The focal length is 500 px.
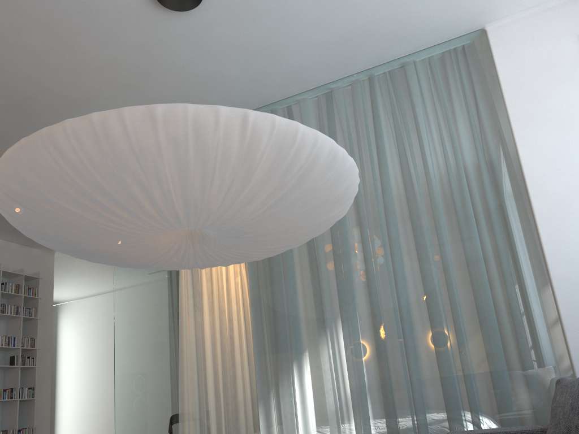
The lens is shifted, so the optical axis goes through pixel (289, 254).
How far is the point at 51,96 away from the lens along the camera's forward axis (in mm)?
3187

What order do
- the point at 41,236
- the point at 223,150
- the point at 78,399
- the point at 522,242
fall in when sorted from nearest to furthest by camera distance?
1. the point at 223,150
2. the point at 41,236
3. the point at 522,242
4. the point at 78,399

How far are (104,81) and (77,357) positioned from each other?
6.14 meters

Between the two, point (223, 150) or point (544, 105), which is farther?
point (544, 105)

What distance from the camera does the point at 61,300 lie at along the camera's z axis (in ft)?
27.6

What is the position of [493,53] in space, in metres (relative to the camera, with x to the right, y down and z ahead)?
(1.20, -1.18, 2.94)

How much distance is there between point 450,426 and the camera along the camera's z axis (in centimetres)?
260

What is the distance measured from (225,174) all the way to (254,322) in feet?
5.67

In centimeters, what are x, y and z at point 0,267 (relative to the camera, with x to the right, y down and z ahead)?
(-298, 13, 516)

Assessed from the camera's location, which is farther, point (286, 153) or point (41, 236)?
point (41, 236)

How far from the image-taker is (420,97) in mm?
3065

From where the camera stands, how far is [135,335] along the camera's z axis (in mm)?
3565

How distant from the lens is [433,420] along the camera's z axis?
8.66ft

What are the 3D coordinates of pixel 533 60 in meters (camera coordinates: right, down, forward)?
(1.38, -1.10, 2.83)

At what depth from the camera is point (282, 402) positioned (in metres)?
3.01

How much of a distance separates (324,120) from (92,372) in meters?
6.30

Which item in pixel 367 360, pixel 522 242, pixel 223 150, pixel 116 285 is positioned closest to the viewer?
pixel 223 150

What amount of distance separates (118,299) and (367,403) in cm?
199

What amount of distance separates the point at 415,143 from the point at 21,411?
4.78 m

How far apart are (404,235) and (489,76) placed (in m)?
1.06

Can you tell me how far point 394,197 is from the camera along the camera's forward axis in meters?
2.99

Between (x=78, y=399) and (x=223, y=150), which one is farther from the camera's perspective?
(x=78, y=399)

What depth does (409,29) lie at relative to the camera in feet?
9.64
